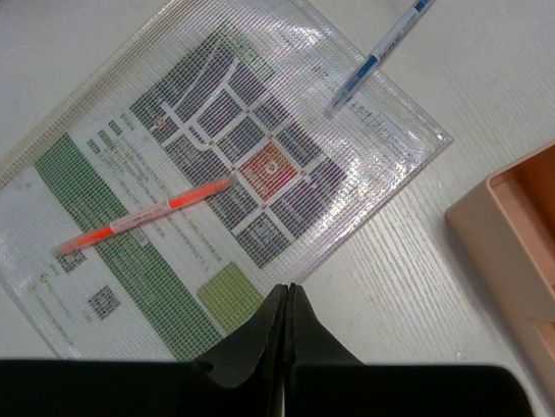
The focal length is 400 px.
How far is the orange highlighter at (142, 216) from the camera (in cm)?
31.4
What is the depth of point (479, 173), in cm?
28.4
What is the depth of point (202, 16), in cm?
31.5
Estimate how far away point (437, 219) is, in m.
0.28
